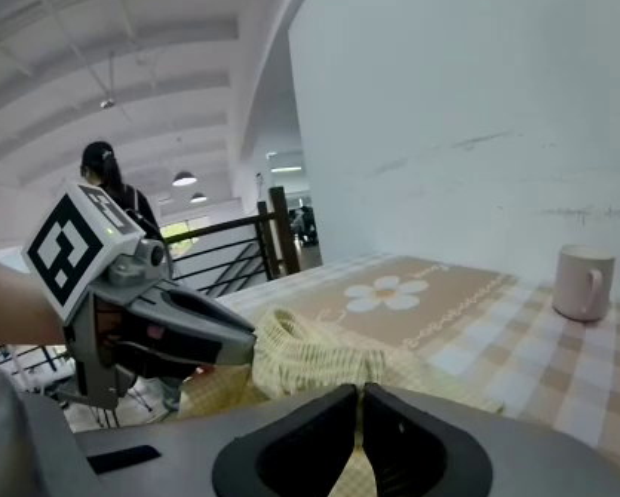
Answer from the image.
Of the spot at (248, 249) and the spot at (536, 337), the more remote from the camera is the spot at (248, 249).
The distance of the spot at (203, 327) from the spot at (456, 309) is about 13.2 inches.
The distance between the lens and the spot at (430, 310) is 12.2 inches.
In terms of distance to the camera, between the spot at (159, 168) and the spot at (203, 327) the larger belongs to the spot at (159, 168).
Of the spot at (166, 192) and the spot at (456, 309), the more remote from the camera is the spot at (166, 192).
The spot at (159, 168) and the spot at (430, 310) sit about 245.9 inches from each other.
